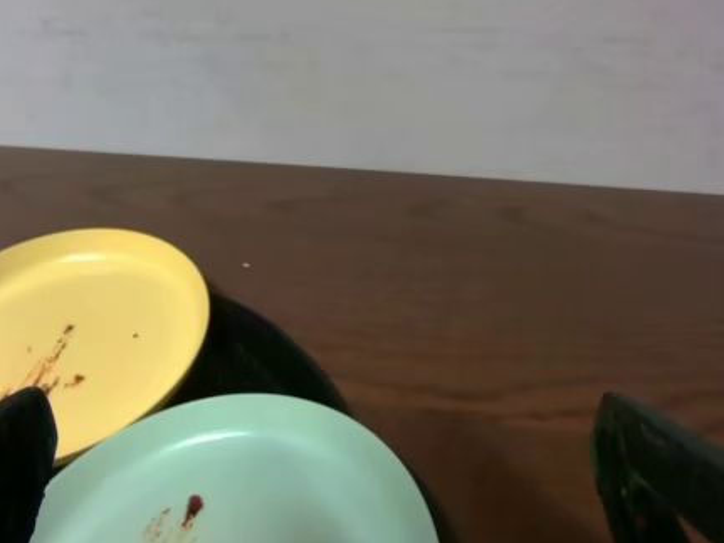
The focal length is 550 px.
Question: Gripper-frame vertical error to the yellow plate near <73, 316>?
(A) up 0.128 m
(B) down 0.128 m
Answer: B

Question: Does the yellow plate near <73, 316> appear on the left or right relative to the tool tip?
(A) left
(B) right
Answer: A

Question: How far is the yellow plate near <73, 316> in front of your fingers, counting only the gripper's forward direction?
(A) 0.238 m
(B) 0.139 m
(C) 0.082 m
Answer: A

